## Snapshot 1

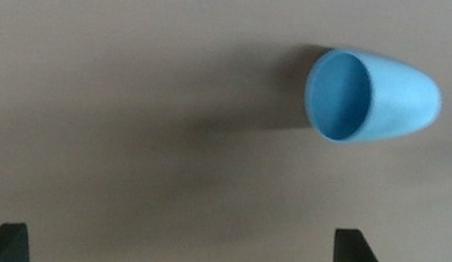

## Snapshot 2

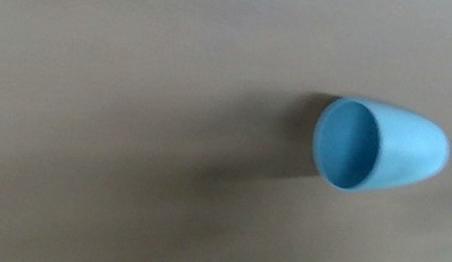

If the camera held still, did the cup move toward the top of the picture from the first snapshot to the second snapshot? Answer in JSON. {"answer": "no"}
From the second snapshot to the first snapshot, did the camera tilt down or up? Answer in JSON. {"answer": "down"}
